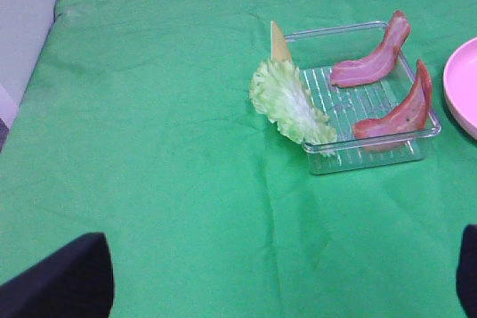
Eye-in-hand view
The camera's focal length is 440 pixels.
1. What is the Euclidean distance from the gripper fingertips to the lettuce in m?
0.326 m.
